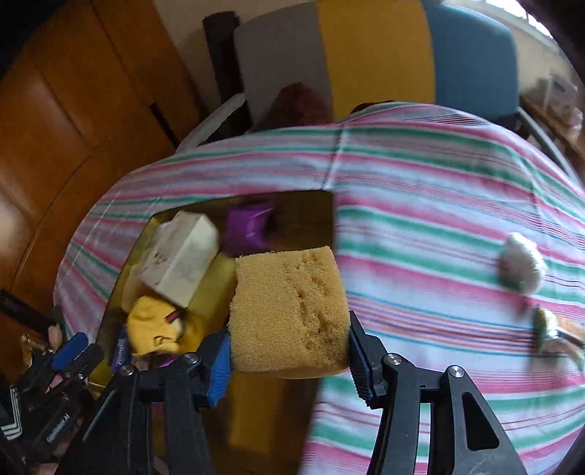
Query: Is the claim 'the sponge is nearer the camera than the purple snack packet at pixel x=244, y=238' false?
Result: no
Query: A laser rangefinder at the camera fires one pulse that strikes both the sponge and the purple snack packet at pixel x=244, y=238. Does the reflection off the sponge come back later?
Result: no
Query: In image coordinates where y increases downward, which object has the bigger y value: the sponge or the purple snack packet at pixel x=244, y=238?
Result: the sponge
